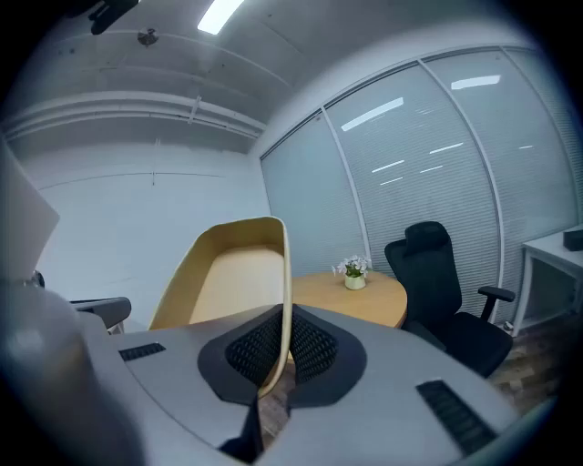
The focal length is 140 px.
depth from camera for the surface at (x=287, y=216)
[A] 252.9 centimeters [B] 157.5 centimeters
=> [B] 157.5 centimeters
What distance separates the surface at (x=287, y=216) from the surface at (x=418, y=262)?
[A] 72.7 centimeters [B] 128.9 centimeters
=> [B] 128.9 centimeters
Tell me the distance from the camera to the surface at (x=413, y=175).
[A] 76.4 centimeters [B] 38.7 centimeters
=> [A] 76.4 centimeters
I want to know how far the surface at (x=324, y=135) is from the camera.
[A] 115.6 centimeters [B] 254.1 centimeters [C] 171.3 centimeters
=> [A] 115.6 centimeters
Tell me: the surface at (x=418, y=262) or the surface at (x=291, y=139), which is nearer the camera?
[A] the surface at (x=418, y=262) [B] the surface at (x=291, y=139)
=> [A] the surface at (x=418, y=262)
